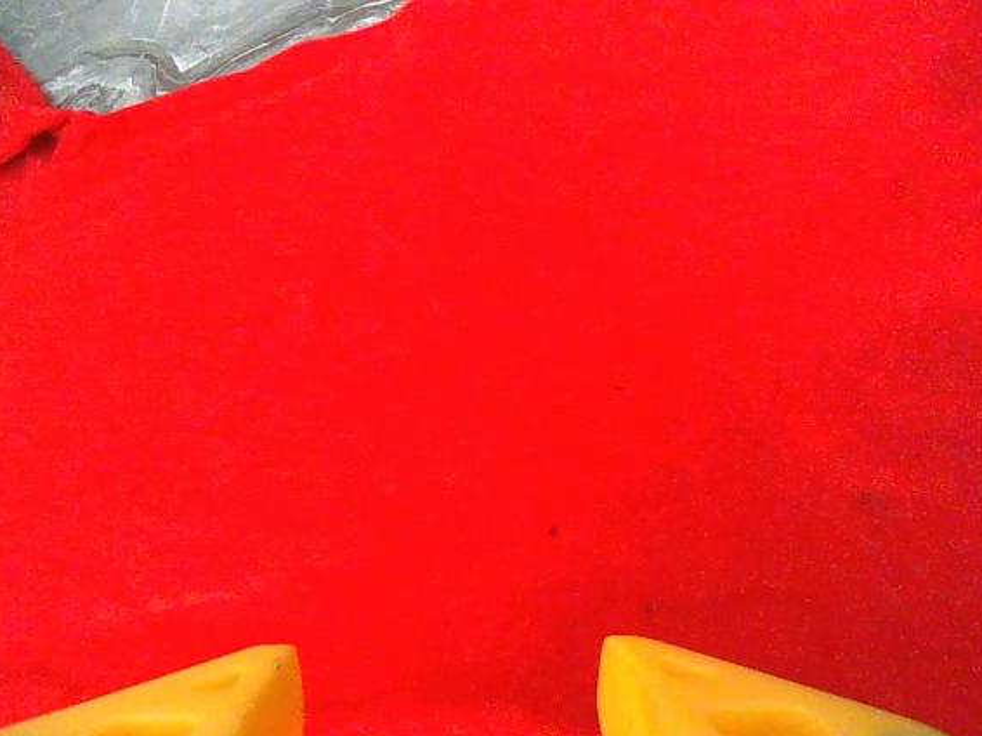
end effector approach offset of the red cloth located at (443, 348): 10.3 cm
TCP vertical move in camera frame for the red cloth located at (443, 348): up
